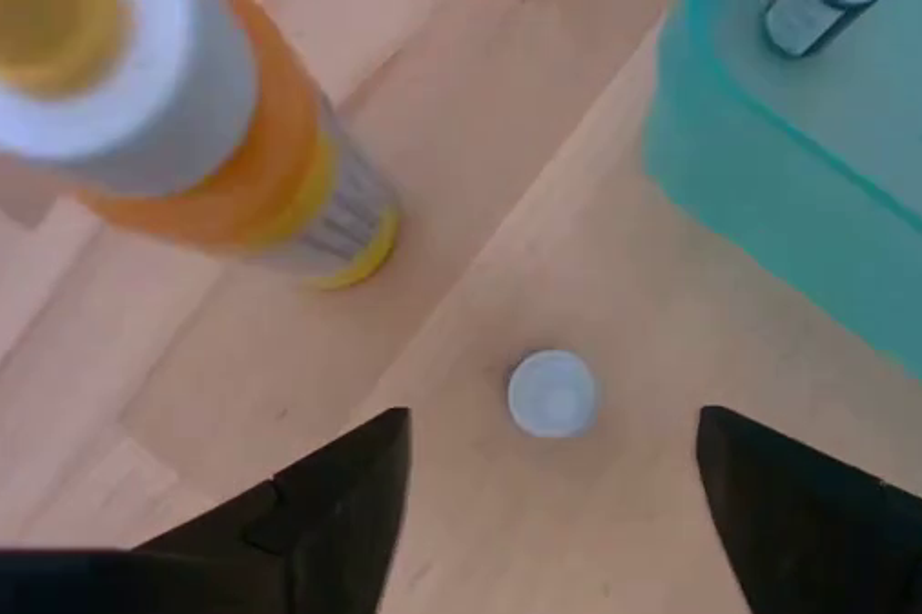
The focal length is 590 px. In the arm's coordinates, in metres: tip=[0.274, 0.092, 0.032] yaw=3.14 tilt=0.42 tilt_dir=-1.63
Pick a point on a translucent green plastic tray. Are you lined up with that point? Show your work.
Translucent green plastic tray: pixel (873, 157)
Spot straight below the gripper: (537, 420)
Gap right in the picture ≈ 0.086 m
Gap up in the picture ≈ 0.067 m
Picture right, in the arm's axes = (cos(yaw), sin(yaw)) = (cos(3.14), sin(3.14)) = (-1.000, 0.002)
Picture up, in the arm's axes = (-sin(yaw), cos(yaw)) = (-0.002, -1.000)
Move = gap right × picture right + gap up × picture up = 0.086 × (-1.000, 0.002) + 0.067 × (-0.002, -1.000) = (-0.086, -0.067) m
New position = tip + move = (0.274, 0.092) + (-0.086, -0.067) = (0.188, 0.025) m
Distance to move = √((-0.086)² + (-0.067)²) = 0.109 m
Lined up (within 0.02 m)? 0.109 ≥ 0.02, so no
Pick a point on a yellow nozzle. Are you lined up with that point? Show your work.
Yellow nozzle: pixel (44, 44)
Spot straight below the gripper: (537, 420)
Gap right in the picture ≈ -0.052 m
Gap up in the picture ≈ 0.041 m
Picture right, in the arm's axes = (cos(yaw), sin(yaw)) = (cos(3.14), sin(3.14)) = (-1.000, 0.002)
Picture up, in the arm's axes = (-sin(yaw), cos(yaw)) = (-0.002, -1.000)
Move = gap right × picture right + gap up × picture up = -0.052 × (-1.000, 0.002) + 0.041 × (-0.002, -1.000) = (0.052, -0.041) m
New position = tip + move = (0.274, 0.092) + (0.052, -0.041) = (0.326, 0.051) m
Distance to move = √(0.052² + (-0.041)²) = 0.066 m
Lined up (within 0.02 m)? 0.066 ≥ 0.02, so no
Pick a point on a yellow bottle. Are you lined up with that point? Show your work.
Yellow bottle: pixel (153, 97)
Spot straight below the gripper: (537, 420)
Gap right in the picture ≈ -0.046 m
Gap up in the picture ≈ 0.040 m
Picture right, in the arm's axes = (cos(yaw), sin(yaw)) = (cos(3.14), sin(3.14)) = (-1.000, 0.002)
Picture up, in the arm's axes = (-sin(yaw), cos(yaw)) = (-0.002, -1.000)
Move = gap right × picture right + gap up × picture up = -0.046 × (-1.000, 0.002) + 0.040 × (-0.002, -1.000) = (0.046, -0.040) m
New position = tip + move = (0.274, 0.092) + (0.046, -0.040) = (0.320, 0.052) m
Distance to move = √(0.046² + (-0.040)²) = 0.061 m
Lined up (within 0.02 m)? 0.061 ≥ 0.02, so no
